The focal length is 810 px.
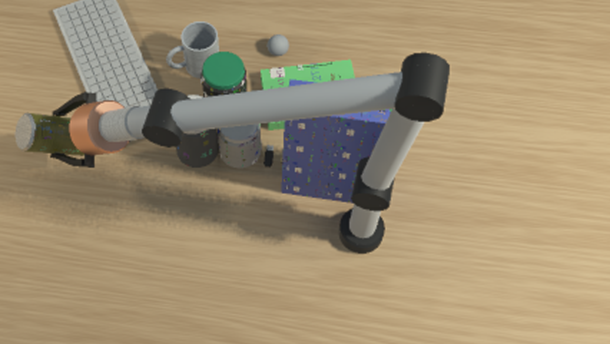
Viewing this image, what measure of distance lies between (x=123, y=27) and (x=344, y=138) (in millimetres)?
596

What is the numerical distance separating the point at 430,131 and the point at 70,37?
28.86 inches

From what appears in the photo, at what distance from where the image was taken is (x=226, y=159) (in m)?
1.48

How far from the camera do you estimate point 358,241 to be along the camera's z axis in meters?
1.41

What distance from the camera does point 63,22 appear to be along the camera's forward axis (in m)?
1.62

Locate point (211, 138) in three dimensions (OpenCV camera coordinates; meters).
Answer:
(-0.166, -0.059, 1.426)

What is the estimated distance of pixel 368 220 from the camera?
1.35 metres

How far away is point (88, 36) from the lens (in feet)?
5.27

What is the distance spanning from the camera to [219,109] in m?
1.10

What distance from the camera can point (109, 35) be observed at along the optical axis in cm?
160.7

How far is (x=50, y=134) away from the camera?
1.33 meters

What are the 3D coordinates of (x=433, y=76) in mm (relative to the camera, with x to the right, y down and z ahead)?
(153, -115, 997)

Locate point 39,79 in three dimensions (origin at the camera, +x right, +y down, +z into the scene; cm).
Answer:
(-52.9, -18.4, 157.2)

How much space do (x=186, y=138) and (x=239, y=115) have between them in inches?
12.82

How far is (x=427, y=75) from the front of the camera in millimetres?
997

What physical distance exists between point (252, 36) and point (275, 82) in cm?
14.0
